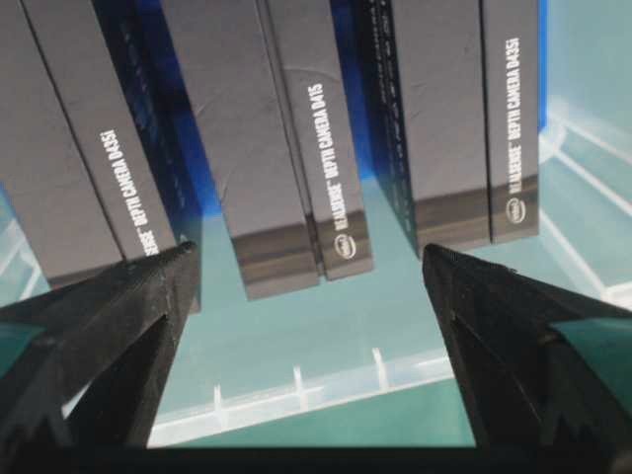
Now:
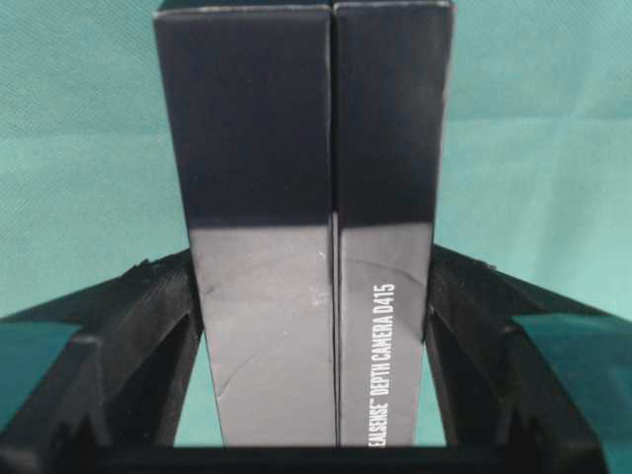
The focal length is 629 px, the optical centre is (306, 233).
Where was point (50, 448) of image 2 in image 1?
on the gripper
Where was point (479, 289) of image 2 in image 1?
on the gripper
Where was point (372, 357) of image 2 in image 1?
out of view
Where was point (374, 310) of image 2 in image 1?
out of view
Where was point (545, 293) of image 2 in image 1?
on the gripper
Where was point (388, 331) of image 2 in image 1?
out of view
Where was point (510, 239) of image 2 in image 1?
[435, 389]
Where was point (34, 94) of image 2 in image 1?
hidden
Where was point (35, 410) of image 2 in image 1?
on the gripper
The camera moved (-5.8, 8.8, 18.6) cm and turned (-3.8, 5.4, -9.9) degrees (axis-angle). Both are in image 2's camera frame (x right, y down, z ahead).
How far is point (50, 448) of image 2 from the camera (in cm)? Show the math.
Same point in image 1: it moves with the camera, so can't triangulate
Estimated depth ≈ 7.8 cm
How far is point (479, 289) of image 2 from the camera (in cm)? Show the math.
Same point in image 1: it moves with the camera, so can't triangulate
Estimated depth ≈ 11.8 cm
